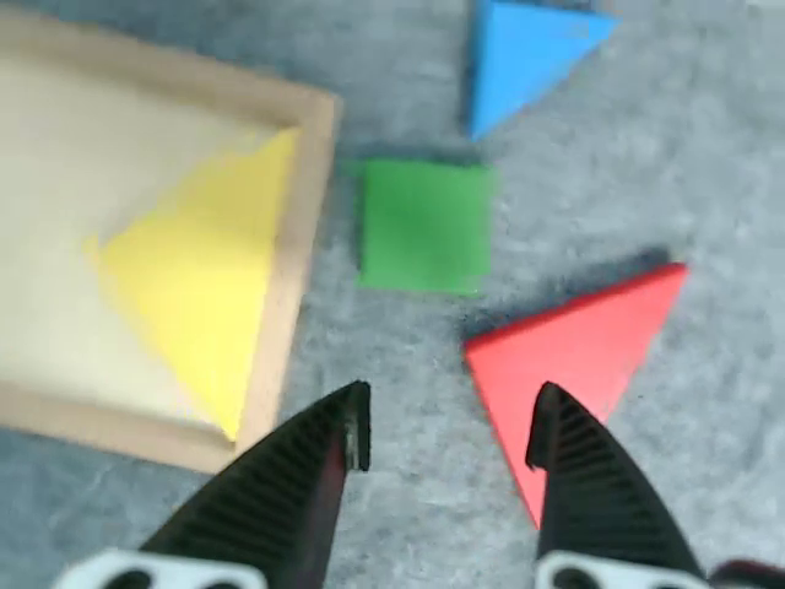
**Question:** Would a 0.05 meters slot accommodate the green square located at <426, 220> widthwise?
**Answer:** Yes.

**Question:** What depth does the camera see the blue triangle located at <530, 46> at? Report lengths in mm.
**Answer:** 142 millimeters.

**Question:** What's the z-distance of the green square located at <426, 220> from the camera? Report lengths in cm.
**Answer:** 15.2 centimeters.

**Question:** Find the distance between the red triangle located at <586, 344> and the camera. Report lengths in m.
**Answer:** 0.163 meters.

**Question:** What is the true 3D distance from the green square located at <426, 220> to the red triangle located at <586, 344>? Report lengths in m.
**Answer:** 0.060 meters.

